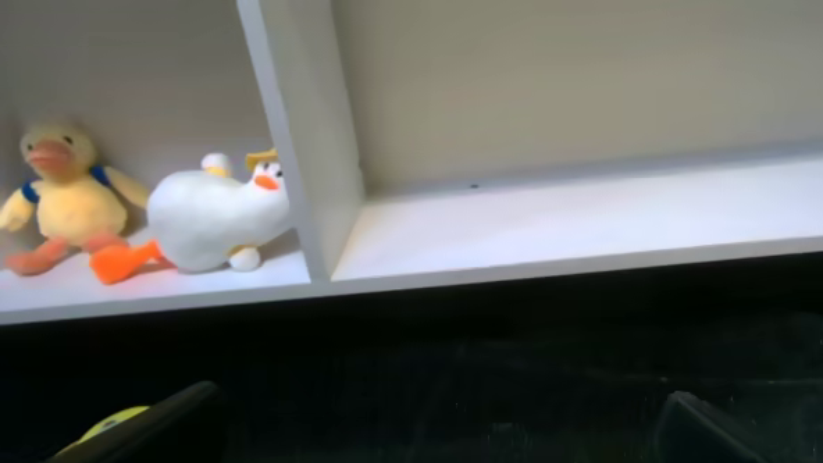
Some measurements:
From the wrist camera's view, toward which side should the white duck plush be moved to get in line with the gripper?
right
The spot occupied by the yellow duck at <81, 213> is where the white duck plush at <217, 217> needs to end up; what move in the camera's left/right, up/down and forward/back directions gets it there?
left by 157 mm, up by 10 mm and forward by 72 mm
